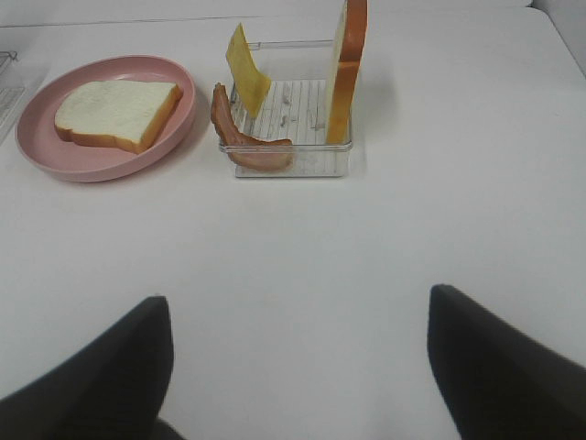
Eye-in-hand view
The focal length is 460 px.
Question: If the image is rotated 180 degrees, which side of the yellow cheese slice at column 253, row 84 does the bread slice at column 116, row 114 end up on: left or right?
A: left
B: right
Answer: B

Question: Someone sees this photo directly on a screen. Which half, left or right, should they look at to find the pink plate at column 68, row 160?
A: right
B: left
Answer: B

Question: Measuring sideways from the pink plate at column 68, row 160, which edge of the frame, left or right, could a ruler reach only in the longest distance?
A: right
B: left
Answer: A

